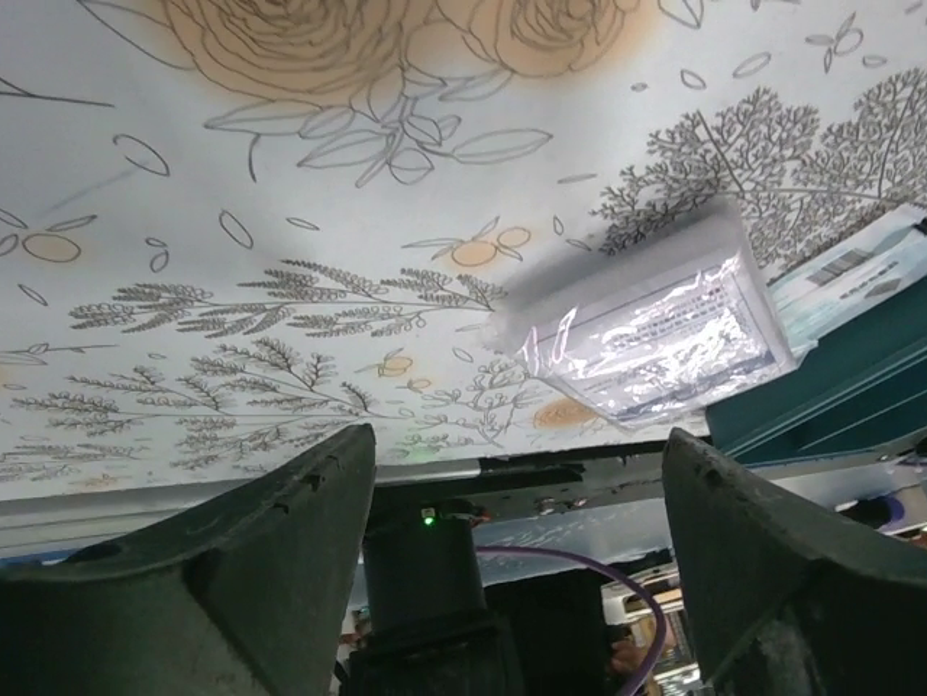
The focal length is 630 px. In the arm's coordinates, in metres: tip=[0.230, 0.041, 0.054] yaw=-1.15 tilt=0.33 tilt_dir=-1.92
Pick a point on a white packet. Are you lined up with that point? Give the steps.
White packet: at (649, 340)
Spot straight below the gripper: (474, 277)
Offset right in the picture ≈ 0.047 m
Offset up in the picture ≈ -0.020 m
Picture right, in the arm's axes = (cos(yaw), sin(yaw)) = (cos(-1.15), sin(-1.15)) = (0.408, -0.913)
Picture up, in the arm's axes = (-sin(yaw), cos(yaw)) = (0.913, 0.408)
Move = offset right * picture right + offset up * picture up = 0.047 * (0.408, -0.913) + (-0.020) * (0.913, 0.408) = (0.001, -0.051) m
Goal = tip + move = (0.230, 0.041) + (0.001, -0.051) = (0.231, -0.010) m
Distance to move = sqrt(0.001^2 + (-0.051)^2) = 0.051 m
Lined up (within 0.02 m)? 0.051 >= 0.02, so no
